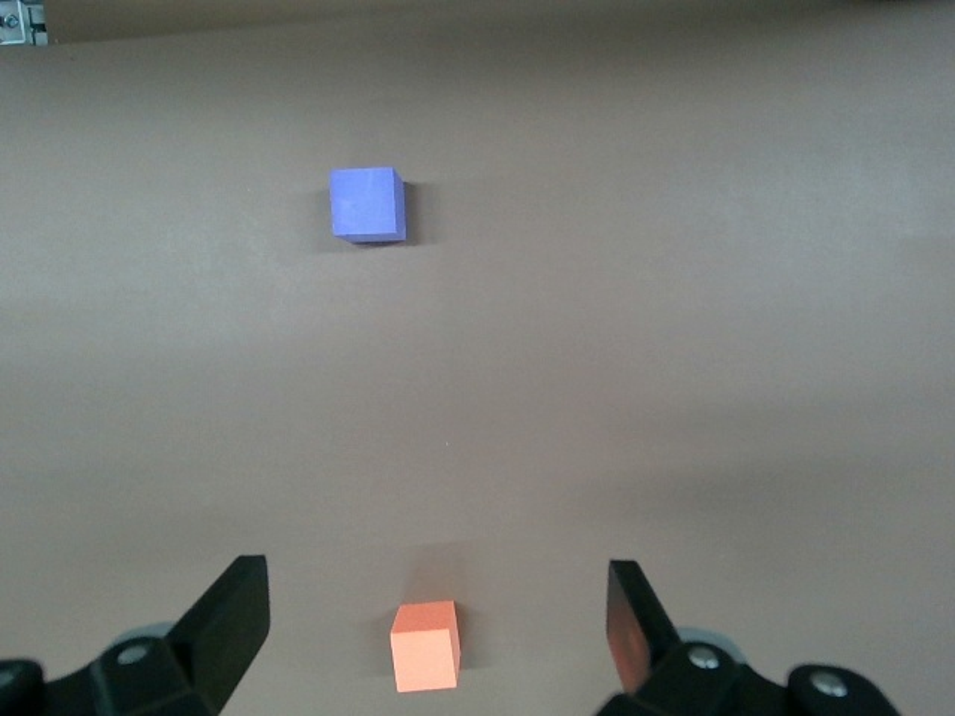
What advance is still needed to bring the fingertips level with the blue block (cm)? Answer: ~38.6 centimetres
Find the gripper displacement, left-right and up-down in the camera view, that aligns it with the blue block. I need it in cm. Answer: Left by 9.1 centimetres; up by 16.8 centimetres
